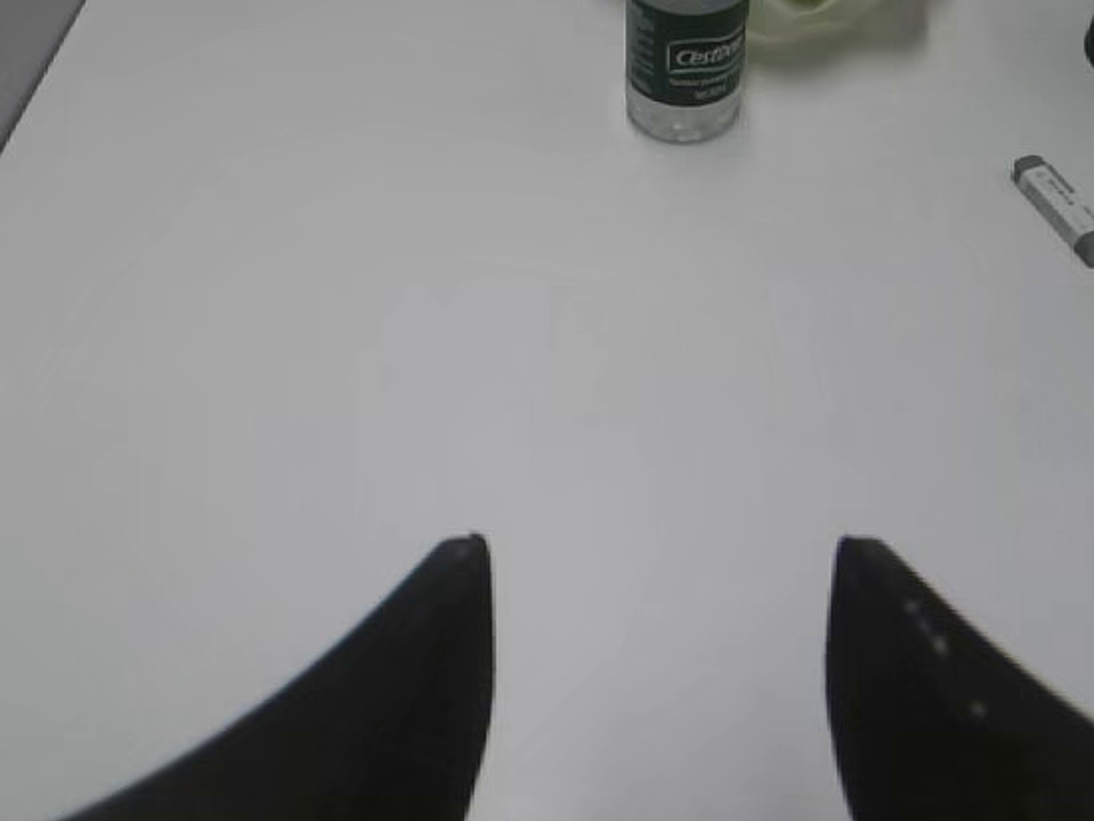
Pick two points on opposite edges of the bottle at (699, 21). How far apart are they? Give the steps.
True span ≈ 5.3 cm
Endpoints: (628, 21), (744, 21)
Span in pixels = 744 - 628 = 116 px
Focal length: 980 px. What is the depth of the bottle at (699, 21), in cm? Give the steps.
Depth = focal length × true span / span in pixels = 980 × 5.3 / 116 = 44.8 cm
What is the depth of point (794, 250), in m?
0.46
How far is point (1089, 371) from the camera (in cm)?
42.0
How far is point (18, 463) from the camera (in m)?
0.38
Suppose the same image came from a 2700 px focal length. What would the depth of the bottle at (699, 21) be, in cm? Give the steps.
Depth = focal length × true span / span in pixels = 2700 × 5.3 / 116 = 123.4 cm
